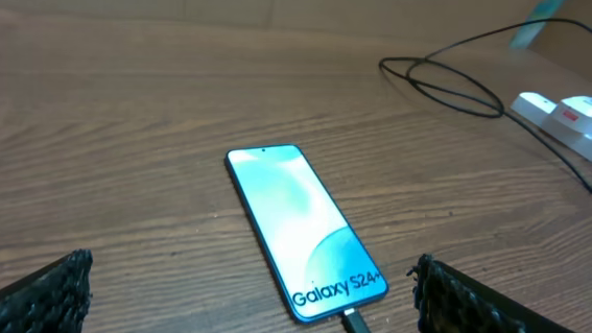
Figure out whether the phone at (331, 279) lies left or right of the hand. right
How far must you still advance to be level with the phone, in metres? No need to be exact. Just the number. 0.10
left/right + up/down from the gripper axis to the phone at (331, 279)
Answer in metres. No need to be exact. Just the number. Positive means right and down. (0.05, 0.10)
